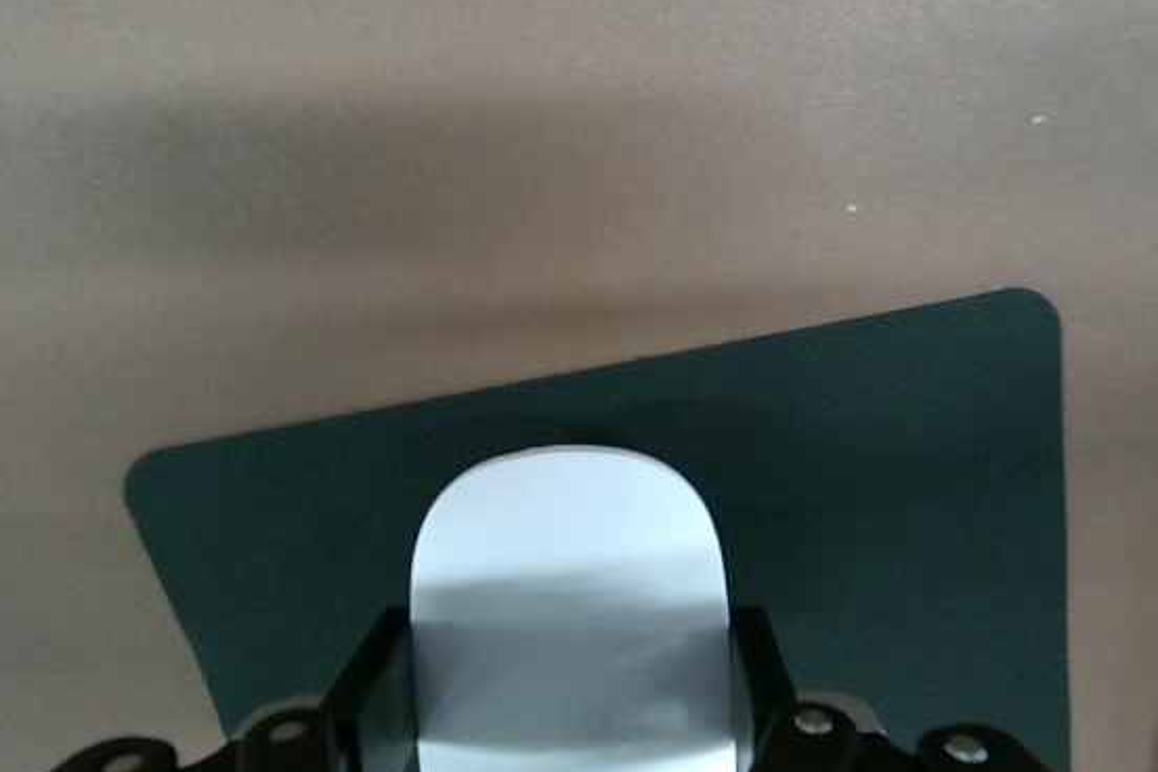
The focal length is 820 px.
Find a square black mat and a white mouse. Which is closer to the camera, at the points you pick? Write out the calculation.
Square black mat: pixel (894, 454), depth ≈ 18.5 cm
White mouse: pixel (569, 601), depth ≈ 14.5 cm
Compare the depths: 14.5 < 18.5
Closer: white mouse
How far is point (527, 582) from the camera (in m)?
0.14
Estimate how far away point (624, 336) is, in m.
0.17
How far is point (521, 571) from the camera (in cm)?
14.6
